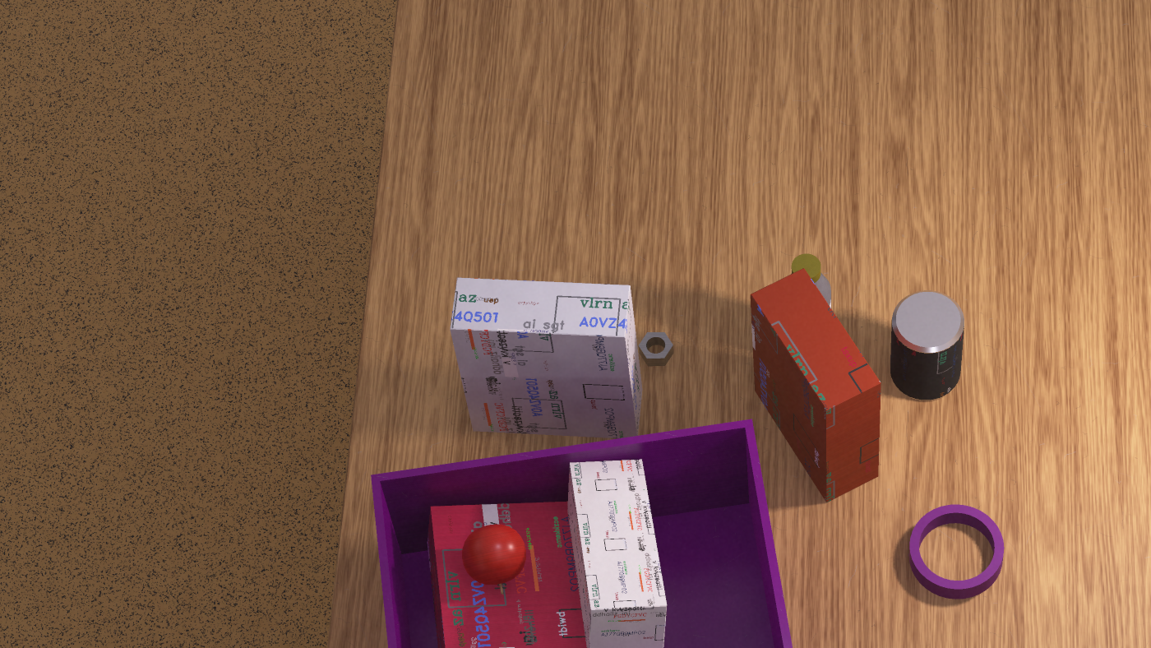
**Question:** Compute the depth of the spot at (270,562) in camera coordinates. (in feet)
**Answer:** Looks like 13.3 feet.

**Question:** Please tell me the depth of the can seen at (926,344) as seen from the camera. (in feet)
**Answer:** I'd estimate 9.7 feet.

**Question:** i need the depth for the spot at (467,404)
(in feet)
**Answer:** Depth: 9.9 feet.

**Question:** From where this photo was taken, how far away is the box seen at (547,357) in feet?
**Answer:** 9.6 feet.

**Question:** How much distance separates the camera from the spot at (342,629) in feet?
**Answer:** Roughly 9.8 feet from the viewpoint.

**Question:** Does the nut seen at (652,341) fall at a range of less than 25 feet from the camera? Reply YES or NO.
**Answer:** YES

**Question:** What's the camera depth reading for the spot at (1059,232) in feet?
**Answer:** Looks like 10.3 feet.

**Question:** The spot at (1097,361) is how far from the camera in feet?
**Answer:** Roughly 10.1 feet.

